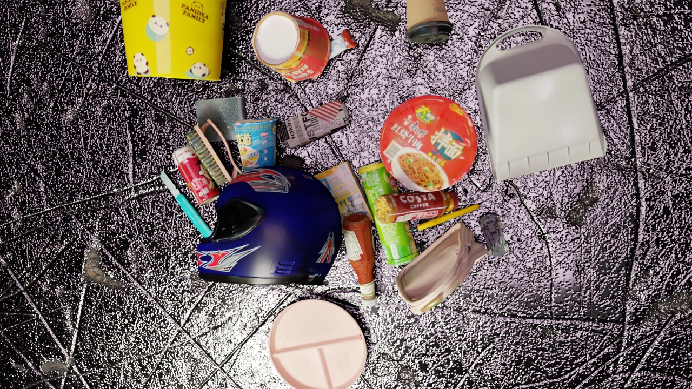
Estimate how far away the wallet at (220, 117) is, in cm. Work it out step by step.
Edge pixels: (197, 118), (246, 118)
True size ≈ 11.0 cm
Apparent size = 246 - 197 = 49 px
Focal length ≈ 500 px
Distance from the camera = focal length * true size / apparent size = 500 * 11.0 / 49 = 112.2 cm
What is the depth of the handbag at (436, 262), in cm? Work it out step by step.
Edge pixels: (403, 300), (474, 238)
True size ≈ 18.1 cm
Apparent size = sqrt((474 - 403)^2 + (300 - 238)^2) = 94 px
Distance from the camera = focal length * true size / apparent size = 500 * 18.1 / 94 = 96.3 cm
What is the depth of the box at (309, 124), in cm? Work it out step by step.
Edge pixels: (279, 139), (348, 110)
True size ≈ 16.2 cm
Apparent size = sqrt((348 - 279)^2 + (139 - 110)^2) = 75 px
Distance from the camera = focal length * true size / apparent size = 500 * 16.2 / 75 = 108.0 cm
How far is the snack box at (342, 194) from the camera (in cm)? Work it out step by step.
Edge pixels: (343, 162), (371, 220)
True size ≈ 14.1 cm
Apparent size = sqrt((371 - 343)^2 + (220 - 162)^2) = 64 px
Distance from the camera = focal length * true size / apparent size = 500 * 14.1 / 64 = 110.2 cm
